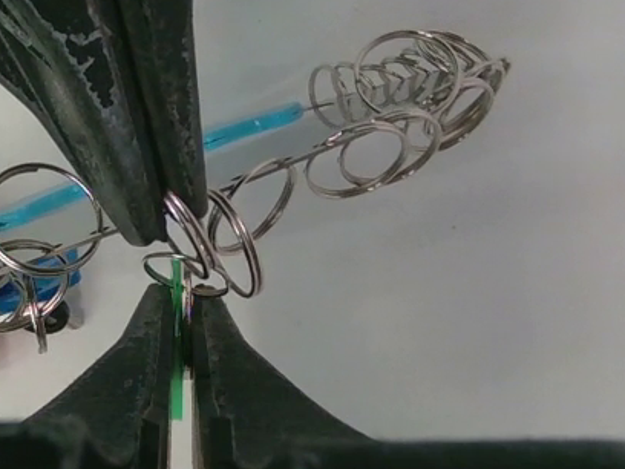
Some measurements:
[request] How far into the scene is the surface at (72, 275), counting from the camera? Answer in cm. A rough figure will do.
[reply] 23cm
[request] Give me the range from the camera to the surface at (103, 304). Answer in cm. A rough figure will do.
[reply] 24cm
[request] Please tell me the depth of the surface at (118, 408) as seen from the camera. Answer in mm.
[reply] 78mm
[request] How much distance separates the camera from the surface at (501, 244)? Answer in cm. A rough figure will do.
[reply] 30cm
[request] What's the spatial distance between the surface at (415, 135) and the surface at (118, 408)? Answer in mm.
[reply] 221mm
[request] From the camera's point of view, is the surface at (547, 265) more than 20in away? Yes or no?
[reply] no
